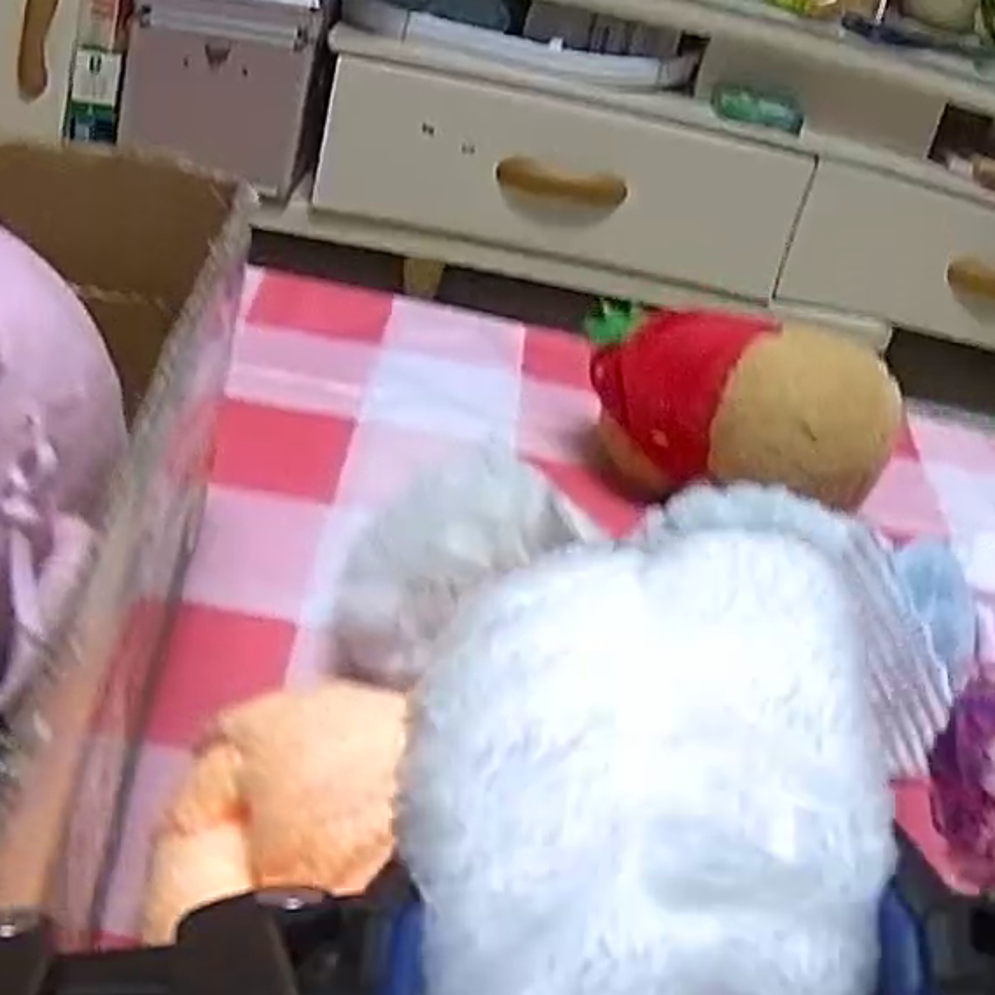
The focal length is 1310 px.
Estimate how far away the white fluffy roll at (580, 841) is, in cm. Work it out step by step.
Actual size ~ 4.8 cm
Endpoints: (399, 841), (894, 841)
Apparent size = 894 - 399 = 495 px
Depth = focal length * actual size / apparent size = 1310 * 4.8 / 495 = 12.7 cm
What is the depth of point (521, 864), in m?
0.116
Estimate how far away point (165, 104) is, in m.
1.215
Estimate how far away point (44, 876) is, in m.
0.138
